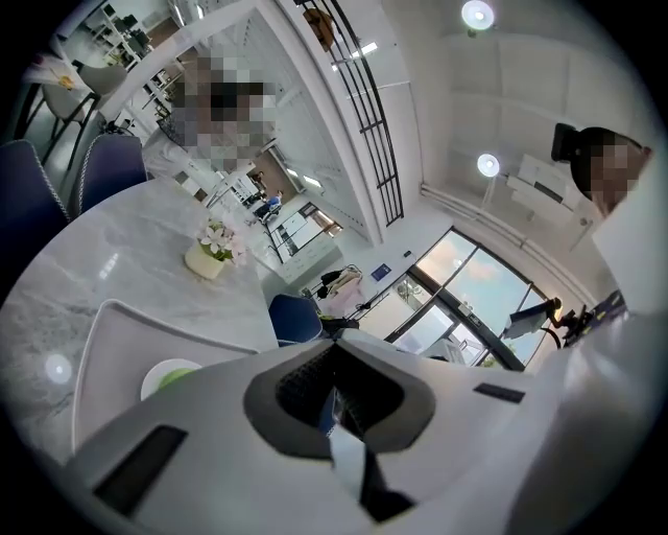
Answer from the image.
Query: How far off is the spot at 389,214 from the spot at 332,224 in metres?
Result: 1.98m.
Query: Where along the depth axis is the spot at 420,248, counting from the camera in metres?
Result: 3.67m.
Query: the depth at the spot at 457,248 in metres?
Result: 3.44m.
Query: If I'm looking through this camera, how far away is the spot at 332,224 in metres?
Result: 5.30m.
